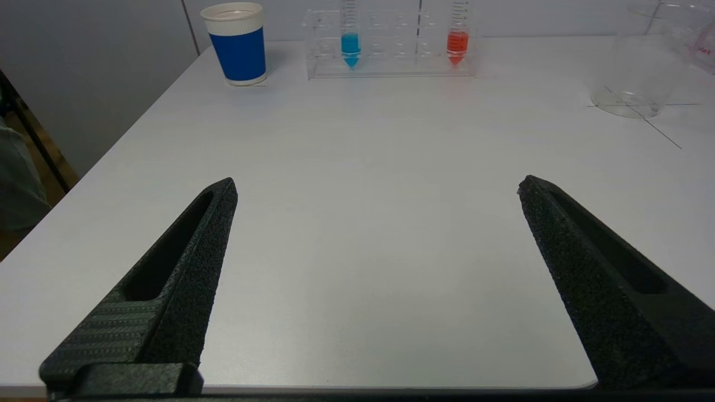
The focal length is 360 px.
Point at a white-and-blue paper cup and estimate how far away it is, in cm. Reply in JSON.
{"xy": [234, 18], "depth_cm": 44.0}
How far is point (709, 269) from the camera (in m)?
0.256
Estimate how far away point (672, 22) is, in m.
0.365
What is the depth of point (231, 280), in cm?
25.7
